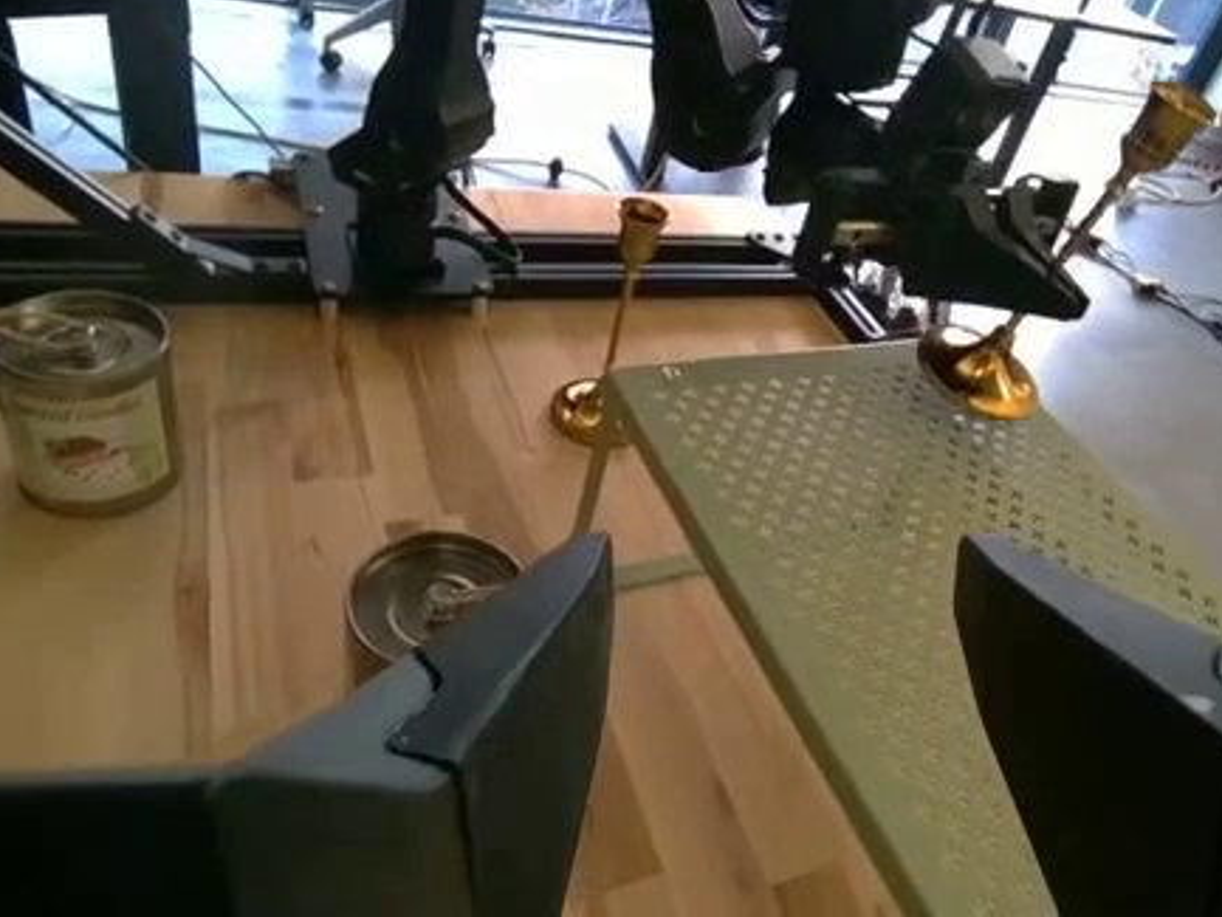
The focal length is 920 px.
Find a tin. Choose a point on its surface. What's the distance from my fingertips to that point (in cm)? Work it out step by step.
Where the fingertips would meet: pixel (803, 563), depth ~ 10.9 cm
Tin: pixel (71, 351), depth ~ 43.9 cm
Forward = object depth - fingertip depth = 43.9 - 10.9 = 33.0 cm
Right of the fingertips ~ -32.3 cm
Down from the fingertips ~ -4.6 cm
Distance = sqrt(forward**2 + right**2 + down**2) = sqrt(33.0**2 + (-32.3)**2 + (-4.6)**2) = 46.4 cm
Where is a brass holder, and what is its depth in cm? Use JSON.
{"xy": [574, 410], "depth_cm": 62.7}
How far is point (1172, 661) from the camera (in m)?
0.072
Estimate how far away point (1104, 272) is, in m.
3.315
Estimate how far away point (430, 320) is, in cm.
67.3
